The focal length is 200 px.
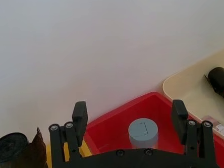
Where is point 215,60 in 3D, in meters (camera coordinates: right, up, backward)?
(0.264, 0.061, -0.494)

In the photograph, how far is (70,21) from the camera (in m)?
0.309

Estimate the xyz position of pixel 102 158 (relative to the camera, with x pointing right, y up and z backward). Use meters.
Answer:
(-0.005, -0.041, -0.109)

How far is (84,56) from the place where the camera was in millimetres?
341

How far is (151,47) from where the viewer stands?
1.300ft

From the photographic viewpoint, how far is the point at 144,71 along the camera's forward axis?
0.414m

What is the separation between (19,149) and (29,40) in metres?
0.151

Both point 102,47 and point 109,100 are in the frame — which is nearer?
point 102,47

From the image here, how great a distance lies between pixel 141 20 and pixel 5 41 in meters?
0.221

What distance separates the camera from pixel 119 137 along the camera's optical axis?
0.429 m

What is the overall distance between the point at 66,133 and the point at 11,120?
0.231 m

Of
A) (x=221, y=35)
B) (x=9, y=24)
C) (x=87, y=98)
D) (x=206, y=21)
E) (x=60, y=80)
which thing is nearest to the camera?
(x=9, y=24)

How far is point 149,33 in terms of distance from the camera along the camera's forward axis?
0.381 meters

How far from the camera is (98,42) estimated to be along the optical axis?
0.343 m

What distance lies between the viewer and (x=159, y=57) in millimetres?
417

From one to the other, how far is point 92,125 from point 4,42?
202 mm

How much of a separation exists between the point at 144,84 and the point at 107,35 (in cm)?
14.1

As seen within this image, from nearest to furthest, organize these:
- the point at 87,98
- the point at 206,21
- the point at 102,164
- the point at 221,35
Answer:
the point at 102,164, the point at 87,98, the point at 206,21, the point at 221,35

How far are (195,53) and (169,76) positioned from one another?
0.278 feet

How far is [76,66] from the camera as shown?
34.3 centimetres

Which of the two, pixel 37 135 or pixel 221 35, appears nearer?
pixel 37 135

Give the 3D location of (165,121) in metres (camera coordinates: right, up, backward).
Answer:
(0.113, -0.080, -0.415)

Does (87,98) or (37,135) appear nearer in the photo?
(37,135)
